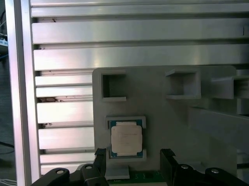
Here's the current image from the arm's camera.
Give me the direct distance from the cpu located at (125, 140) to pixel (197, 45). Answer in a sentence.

In the real scene, the cpu located at (125, 140) and pixel (197, 45) are separated by 7.1 inches, point to point.

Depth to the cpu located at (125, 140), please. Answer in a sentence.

The depth at the cpu located at (125, 140) is 8.4 inches.

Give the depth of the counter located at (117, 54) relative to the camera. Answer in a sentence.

The camera is separated from the counter located at (117, 54) by 9.1 inches.

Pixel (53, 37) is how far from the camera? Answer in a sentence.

The depth of pixel (53, 37) is 8.9 inches.

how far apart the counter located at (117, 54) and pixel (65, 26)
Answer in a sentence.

The Euclidean distance from the counter located at (117, 54) to pixel (65, 26) measures 3.5 inches.

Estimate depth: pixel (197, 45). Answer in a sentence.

Pixel (197, 45) is at a depth of 9.2 inches.

